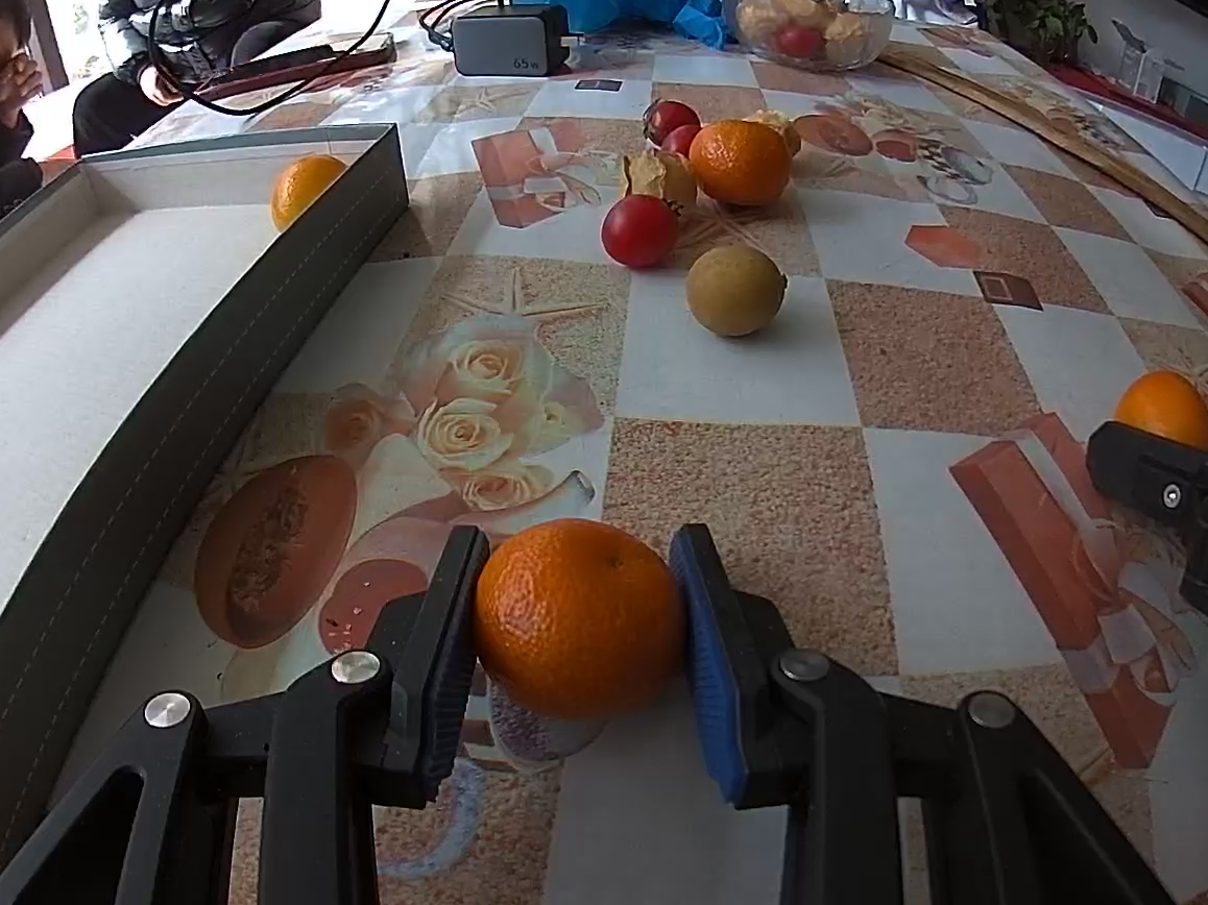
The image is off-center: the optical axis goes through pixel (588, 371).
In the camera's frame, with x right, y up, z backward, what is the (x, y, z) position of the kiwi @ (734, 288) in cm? (4.2, 2.7, -16.7)
